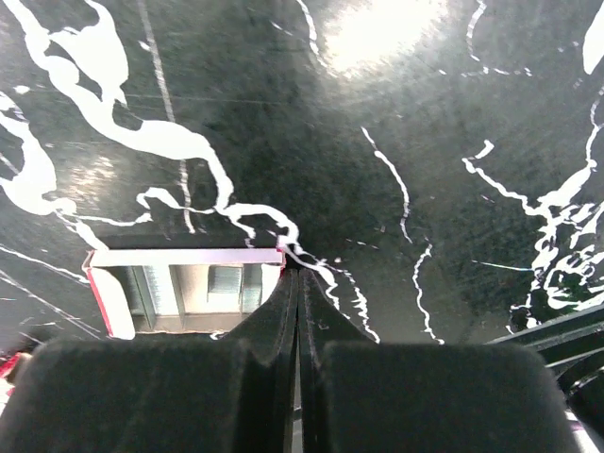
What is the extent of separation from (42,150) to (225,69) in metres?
0.059

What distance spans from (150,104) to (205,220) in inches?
1.66

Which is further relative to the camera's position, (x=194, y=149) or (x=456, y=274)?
(x=456, y=274)

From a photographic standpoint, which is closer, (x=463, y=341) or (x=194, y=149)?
(x=194, y=149)

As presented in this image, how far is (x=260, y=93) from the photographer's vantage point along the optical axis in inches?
4.13

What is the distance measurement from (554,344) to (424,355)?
0.236 meters

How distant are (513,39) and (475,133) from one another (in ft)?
0.093

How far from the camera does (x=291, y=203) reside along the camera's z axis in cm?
12.9

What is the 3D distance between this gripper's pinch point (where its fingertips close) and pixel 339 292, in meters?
0.022

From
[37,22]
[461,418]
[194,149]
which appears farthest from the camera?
[194,149]

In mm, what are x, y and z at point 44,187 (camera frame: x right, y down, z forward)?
(-81, -13, 115)

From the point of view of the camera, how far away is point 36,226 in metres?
0.123

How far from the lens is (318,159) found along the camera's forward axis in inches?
4.72

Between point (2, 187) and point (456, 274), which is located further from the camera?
point (456, 274)

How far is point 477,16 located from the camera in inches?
3.89

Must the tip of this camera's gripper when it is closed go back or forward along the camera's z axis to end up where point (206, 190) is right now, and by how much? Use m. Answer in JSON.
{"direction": "back", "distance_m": 0.027}

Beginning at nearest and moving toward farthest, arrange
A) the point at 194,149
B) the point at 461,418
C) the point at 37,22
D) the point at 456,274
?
the point at 461,418 → the point at 37,22 → the point at 194,149 → the point at 456,274

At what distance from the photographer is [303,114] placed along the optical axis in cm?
11.0

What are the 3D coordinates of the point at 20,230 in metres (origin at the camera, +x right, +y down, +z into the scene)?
(-0.095, 0.000, 0.123)

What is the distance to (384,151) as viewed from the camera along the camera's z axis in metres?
0.121

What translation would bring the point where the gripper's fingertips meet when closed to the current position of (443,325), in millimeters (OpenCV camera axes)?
(72, 28, 35)

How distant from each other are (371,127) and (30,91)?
0.314 feet

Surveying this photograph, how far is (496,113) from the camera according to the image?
0.117 m

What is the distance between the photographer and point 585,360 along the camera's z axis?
0.210m

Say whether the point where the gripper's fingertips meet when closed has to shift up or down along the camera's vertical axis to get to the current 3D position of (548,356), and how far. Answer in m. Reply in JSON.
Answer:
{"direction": "down", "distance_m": 0.054}

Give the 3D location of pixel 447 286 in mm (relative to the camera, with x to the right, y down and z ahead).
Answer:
(66, 25, 166)

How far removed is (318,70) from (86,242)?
98 millimetres
